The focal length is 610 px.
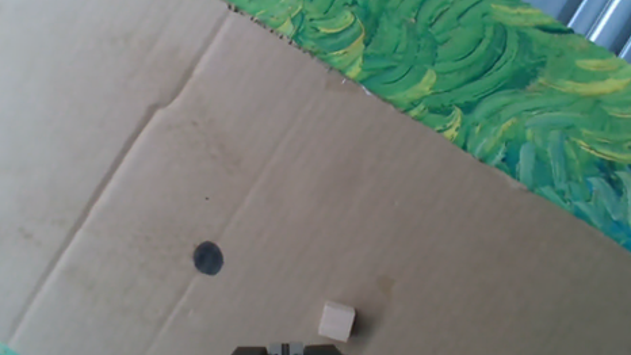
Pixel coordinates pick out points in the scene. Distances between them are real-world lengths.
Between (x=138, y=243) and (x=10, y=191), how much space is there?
0.323 ft

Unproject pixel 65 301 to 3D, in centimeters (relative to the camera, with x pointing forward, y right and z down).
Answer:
(42.4, -17.5, 8.7)

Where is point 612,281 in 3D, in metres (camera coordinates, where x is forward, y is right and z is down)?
(0.407, 0.194, 0.068)

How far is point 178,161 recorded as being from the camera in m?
0.419

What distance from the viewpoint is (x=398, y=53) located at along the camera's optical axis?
1.375ft

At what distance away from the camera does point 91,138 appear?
422 mm

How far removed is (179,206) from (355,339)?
0.494 ft

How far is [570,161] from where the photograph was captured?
1.355ft

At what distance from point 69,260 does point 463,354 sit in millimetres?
277

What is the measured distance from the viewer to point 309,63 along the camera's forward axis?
0.417 meters

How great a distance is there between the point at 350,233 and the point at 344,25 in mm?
142

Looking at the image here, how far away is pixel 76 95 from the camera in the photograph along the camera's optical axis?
1.386 feet

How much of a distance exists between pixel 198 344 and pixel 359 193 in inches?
6.01

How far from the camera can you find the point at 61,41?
42.3 cm

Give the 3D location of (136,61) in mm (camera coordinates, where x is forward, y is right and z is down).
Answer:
(421, -124, -80)

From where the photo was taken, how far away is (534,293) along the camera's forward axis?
40.9cm

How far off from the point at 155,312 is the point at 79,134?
0.440 ft

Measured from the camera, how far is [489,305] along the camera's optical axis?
16.14 inches
